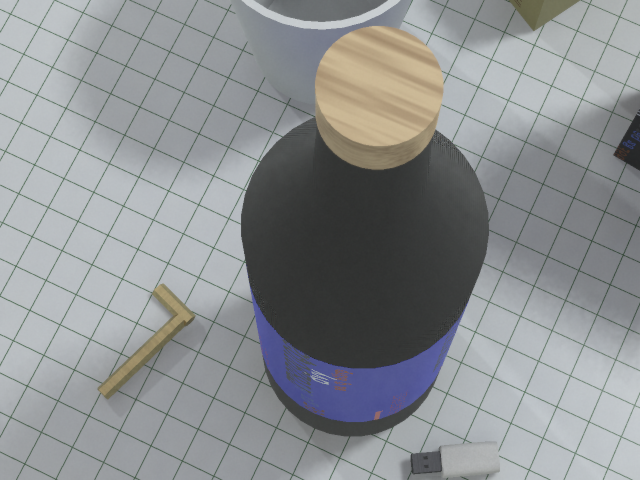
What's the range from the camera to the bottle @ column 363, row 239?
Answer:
41.6 centimeters
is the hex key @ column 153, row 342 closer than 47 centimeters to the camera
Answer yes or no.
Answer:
no
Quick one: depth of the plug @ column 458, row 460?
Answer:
62.1 centimeters
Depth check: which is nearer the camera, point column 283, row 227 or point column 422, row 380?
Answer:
point column 283, row 227
